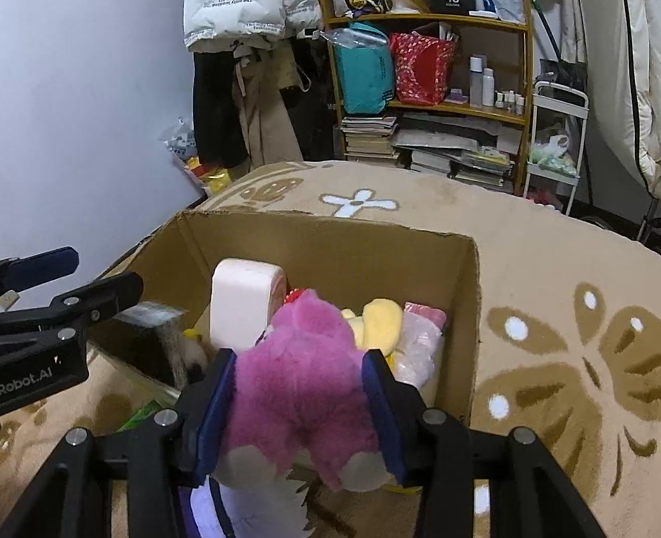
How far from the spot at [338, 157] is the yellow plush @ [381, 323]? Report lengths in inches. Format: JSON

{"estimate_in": 43.8}

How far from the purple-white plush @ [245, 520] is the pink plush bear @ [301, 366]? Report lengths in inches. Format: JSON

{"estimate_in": 4.6}

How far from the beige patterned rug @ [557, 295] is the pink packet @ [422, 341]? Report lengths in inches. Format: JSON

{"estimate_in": 8.2}

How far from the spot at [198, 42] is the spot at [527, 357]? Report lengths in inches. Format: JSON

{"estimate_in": 38.3}

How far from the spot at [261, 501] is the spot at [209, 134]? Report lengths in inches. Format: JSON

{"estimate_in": 44.4}

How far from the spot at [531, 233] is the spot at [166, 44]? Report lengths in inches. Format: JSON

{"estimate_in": 52.9}

